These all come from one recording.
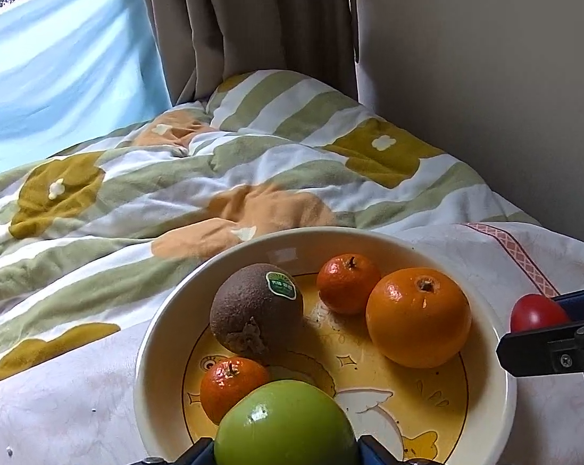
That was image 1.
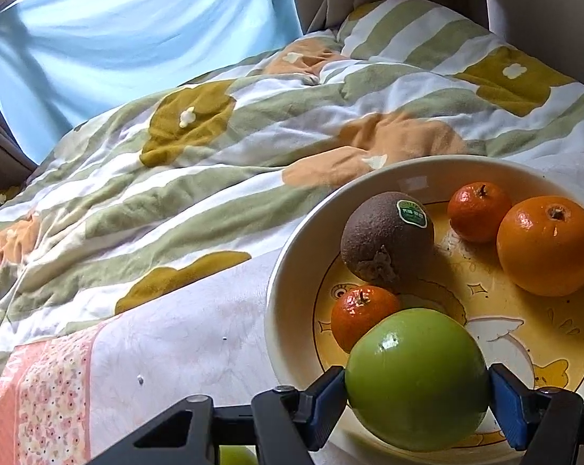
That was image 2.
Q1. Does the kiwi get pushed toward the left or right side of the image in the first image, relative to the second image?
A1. Left.

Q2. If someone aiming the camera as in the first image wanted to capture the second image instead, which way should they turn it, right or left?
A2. Left.

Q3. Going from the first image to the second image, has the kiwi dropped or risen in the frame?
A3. Risen.

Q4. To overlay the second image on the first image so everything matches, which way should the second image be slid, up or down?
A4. Down.

